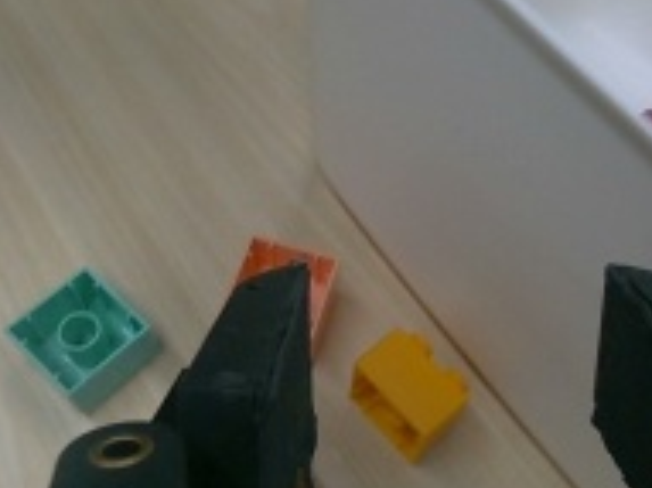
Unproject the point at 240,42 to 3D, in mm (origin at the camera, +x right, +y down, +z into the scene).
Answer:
(-36, -88, 332)

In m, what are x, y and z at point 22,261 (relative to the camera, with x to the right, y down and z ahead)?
(-0.107, 0.006, 0.273)

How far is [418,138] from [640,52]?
0.180 m

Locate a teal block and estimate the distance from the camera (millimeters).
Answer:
(83, 336), 245 millimeters

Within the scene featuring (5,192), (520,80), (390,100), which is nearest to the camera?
(520,80)

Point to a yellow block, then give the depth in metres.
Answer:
(411, 394), 0.218 metres

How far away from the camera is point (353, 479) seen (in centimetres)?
23.6

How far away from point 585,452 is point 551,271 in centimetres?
6.8

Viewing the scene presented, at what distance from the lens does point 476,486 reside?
23.5 cm

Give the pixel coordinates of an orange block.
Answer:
(322,295)

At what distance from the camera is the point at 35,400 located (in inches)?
9.72

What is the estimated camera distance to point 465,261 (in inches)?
8.21

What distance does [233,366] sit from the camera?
0.247 feet

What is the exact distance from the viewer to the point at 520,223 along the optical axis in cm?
17.2

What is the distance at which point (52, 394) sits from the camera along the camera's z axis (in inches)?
9.76

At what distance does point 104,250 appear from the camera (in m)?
0.277

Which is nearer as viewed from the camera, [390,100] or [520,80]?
[520,80]

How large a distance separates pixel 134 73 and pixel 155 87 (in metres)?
0.011

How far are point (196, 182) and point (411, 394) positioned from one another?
0.126 meters

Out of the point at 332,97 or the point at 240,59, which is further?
the point at 240,59
